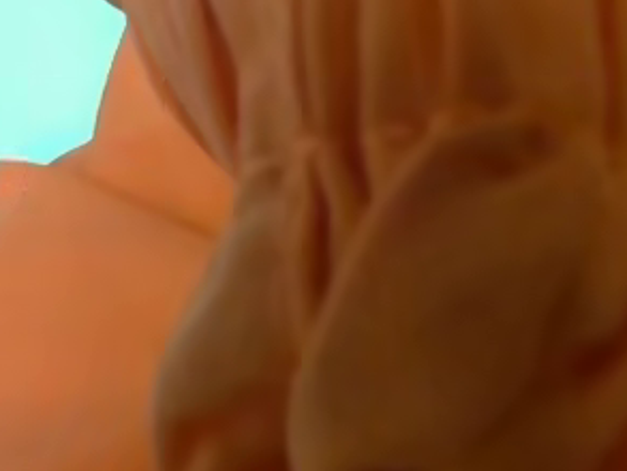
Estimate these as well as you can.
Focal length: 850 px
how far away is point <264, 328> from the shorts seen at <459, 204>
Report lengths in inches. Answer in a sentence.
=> The direct distance between the shorts seen at <459, 204> and point <264, 328> works out to 0.8 in.
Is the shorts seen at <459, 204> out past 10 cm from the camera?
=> no
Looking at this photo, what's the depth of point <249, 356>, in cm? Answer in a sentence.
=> From the lens, point <249, 356> is about 7.9 cm away.
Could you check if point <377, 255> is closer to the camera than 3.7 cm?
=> no
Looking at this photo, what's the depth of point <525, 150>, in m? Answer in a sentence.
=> From the viewpoint of this photo, point <525, 150> is 0.073 m away.
